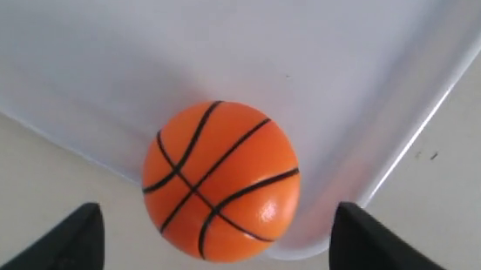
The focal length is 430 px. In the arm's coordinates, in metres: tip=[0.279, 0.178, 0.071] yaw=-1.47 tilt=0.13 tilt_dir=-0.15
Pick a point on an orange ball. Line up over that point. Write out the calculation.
Orange ball: at (220, 182)
Where the gripper would land: (217, 207)
Error right in the image ≈ 0.001 m
Error up in the image ≈ 0.008 m
Image right, in the arm's axes = (cos(yaw), sin(yaw)) = (cos(-1.47), sin(-1.47)) = (0.101, -0.995)
Image up, in the arm's axes = (-sin(yaw), cos(yaw)) = (0.995, 0.101)
Move = error right * image right + error up * image up = 0.001 * (0.101, -0.995) + 0.008 * (0.995, 0.101) = (0.008, 0.000) m
Target = tip + move = (0.279, 0.178) + (0.008, 0.000) = (0.287, 0.178) m
Length of the move = sqrt(0.008^2 + 0.000^2) = 0.008 m
Lined up before the move (within 0.02 m)? 0.008 < 0.02, so yes
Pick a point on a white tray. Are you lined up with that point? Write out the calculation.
White tray: at (206, 25)
Where the gripper would land: (217, 207)
Error right in the image ≈ -0.004 m
Error up in the image ≈ 0.056 m
Image right, in the arm's axes = (cos(yaw), sin(yaw)) = (cos(-1.47), sin(-1.47)) = (0.101, -0.995)
Image up, in the arm's axes = (-sin(yaw), cos(yaw)) = (0.995, 0.101)
Move = error right * image right + error up * image up = -0.004 * (0.101, -0.995) + 0.056 * (0.995, 0.101) = (0.055, 0.010) m
Target = tip + move = (0.279, 0.178) + (0.055, 0.010) = (0.334, 0.188) m
Length of the move = sqrt(0.055^2 + 0.010^2) = 0.056 m
Lined up (within 0.02 m)? 0.056 >= 0.02, so no
